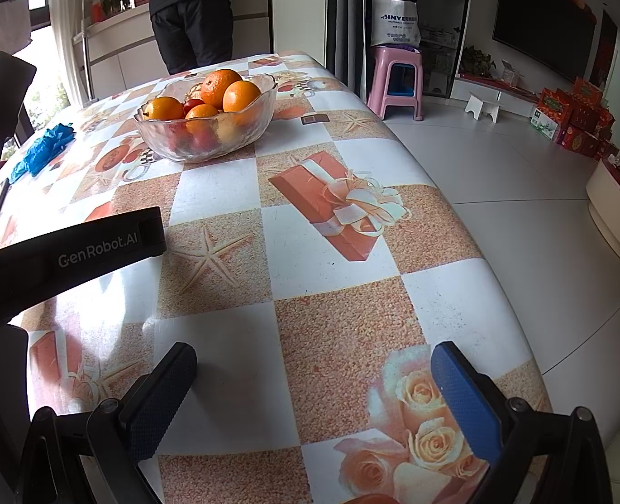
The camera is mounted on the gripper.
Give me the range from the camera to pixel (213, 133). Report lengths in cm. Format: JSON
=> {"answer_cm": 18.0}
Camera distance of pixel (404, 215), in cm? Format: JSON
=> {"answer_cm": 15.7}
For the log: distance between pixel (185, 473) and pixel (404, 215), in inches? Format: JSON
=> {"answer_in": 6.8}
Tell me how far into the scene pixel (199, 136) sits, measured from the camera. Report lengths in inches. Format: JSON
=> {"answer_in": 7.0}
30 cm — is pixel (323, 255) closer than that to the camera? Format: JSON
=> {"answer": true}
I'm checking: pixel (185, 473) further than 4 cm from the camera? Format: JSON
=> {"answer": true}
